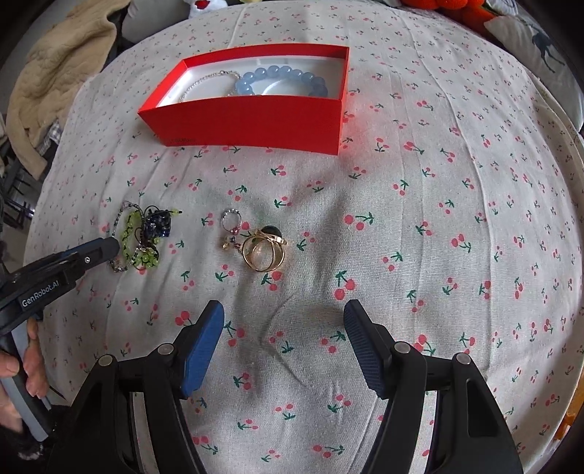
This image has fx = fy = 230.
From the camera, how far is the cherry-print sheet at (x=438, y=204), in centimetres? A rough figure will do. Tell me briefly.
The cherry-print sheet at (x=438, y=204) appears at a camera distance of 13 cm.
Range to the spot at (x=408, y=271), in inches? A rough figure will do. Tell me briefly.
Measured from the camera, the spot at (x=408, y=271) is 5 in away.
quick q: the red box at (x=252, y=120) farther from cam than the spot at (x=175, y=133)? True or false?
false
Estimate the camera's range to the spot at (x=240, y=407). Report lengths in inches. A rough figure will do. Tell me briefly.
From the lens, the spot at (x=240, y=407) is about 4 in away.
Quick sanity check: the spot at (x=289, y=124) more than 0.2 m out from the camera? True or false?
false
